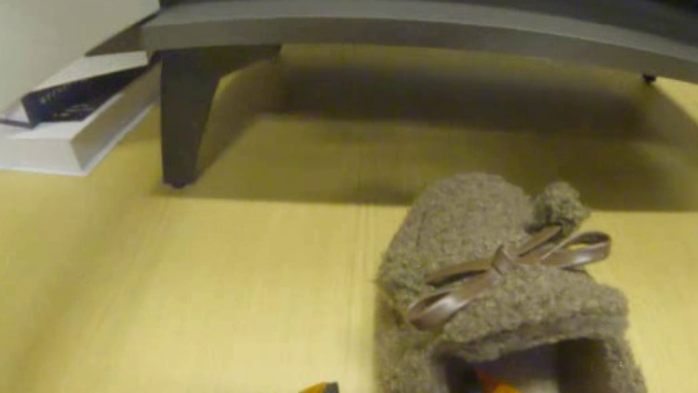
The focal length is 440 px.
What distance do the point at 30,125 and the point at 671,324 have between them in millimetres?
438

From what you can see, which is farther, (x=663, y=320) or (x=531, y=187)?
(x=531, y=187)

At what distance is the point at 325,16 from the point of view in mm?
158

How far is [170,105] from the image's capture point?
8.40 inches

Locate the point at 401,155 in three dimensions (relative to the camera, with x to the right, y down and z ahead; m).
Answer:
(0.033, -0.030, 0.270)

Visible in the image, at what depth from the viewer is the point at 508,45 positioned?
157 millimetres

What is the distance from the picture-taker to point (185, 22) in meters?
0.164

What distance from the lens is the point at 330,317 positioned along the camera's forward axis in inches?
7.13

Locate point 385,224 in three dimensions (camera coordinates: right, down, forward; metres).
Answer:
(0.019, 0.016, 0.223)

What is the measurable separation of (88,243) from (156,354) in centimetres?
9.3

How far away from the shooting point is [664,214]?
220 mm

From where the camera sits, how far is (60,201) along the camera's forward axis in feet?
0.799

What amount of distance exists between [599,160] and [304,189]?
7.90 inches

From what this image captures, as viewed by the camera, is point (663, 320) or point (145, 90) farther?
point (145, 90)

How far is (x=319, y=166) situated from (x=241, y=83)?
0.144 meters

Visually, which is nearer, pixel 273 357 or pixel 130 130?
pixel 273 357

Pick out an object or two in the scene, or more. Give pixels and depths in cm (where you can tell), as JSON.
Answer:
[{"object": "fuzzy brown slipper", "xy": [487, 269]}, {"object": "white flat box", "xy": [38, 147], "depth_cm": 25.8}, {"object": "shoe cabinet", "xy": [466, 18], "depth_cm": 15.8}]

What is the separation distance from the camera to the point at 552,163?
26.0cm
